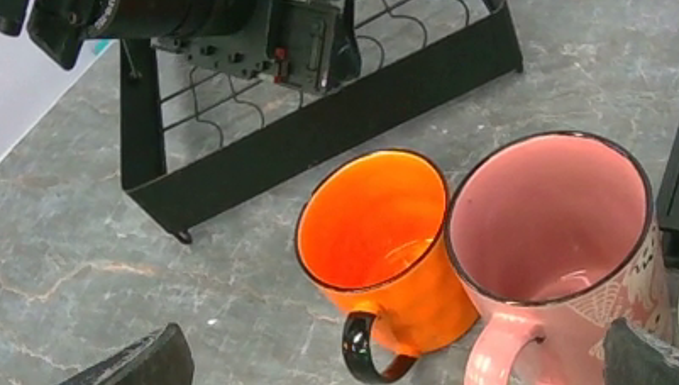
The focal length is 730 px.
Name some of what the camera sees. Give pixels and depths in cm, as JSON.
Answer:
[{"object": "dish rack", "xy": [366, 107], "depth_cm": 49.4}]

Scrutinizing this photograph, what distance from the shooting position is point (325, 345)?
1.474 ft

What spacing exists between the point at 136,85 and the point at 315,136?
0.196 metres

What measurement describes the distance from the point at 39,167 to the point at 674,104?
1.834 feet

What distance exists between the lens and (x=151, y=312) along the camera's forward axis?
1.756ft

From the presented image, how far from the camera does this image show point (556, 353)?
0.979 ft

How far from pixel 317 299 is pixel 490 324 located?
0.204 m

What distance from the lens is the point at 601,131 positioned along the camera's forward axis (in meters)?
0.457

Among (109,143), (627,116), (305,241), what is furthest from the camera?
(109,143)

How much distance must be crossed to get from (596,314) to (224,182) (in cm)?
30.3

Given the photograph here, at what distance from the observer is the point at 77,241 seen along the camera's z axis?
0.622m

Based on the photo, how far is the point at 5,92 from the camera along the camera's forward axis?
2.688 ft

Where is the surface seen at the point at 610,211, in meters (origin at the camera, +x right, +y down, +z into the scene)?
(0.123, 0.008, 0.324)

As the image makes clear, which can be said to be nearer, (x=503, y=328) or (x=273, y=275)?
(x=503, y=328)

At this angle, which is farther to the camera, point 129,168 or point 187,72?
point 187,72

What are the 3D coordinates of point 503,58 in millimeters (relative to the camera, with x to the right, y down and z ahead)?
(110, -88, 488)

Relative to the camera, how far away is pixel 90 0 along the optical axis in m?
0.343

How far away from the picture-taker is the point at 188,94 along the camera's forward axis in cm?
67.2
